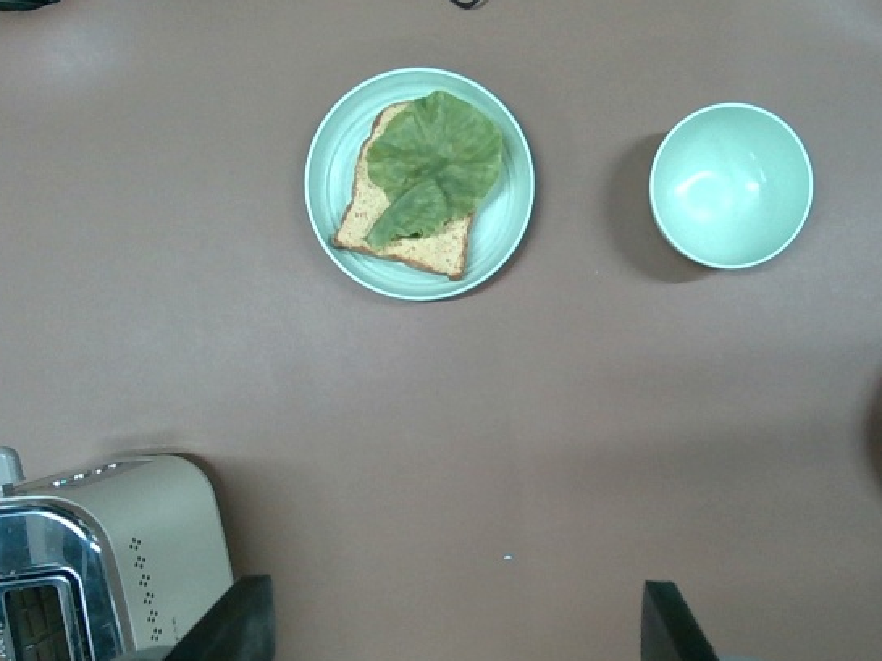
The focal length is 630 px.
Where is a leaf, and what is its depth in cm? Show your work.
Location: (436, 157)
Endpoints: (434, 92), (434, 231)
Apparent span = 231 - 92 = 139 px
Real span ≈ 12.0 cm
Distance = focal length * real span / apparent span = 630 * 12.0 / 139 = 54.4 cm
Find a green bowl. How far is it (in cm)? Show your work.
Location: (730, 170)
Endpoints: (730, 104), (730, 267)
Apparent span = 267 - 104 = 163 px
Real span ≈ 13.4 cm
Distance = focal length * real span / apparent span = 630 * 13.4 / 163 = 51.8 cm
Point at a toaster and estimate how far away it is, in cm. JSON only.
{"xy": [102, 558], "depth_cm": 40.8}
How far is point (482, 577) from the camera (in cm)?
58.3
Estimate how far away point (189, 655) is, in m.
0.12
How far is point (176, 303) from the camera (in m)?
0.57
